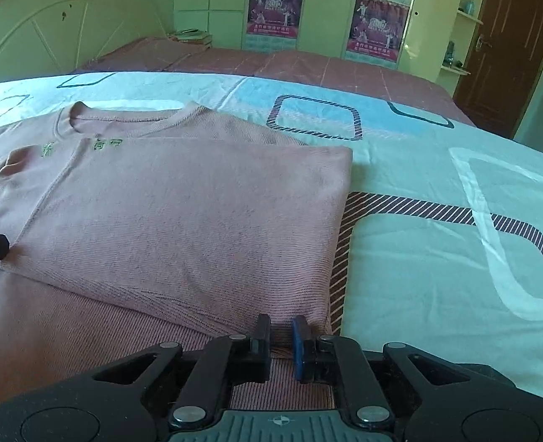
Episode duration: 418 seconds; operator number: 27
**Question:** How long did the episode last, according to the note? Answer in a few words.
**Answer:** 418 seconds

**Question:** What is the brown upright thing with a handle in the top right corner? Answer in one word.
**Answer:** Door

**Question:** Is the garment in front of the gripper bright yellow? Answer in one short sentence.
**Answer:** No, it is a dull pinkish brown.

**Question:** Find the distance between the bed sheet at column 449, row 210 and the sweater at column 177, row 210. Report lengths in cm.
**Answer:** 22.7

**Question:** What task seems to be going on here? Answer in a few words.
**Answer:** Folding a garment

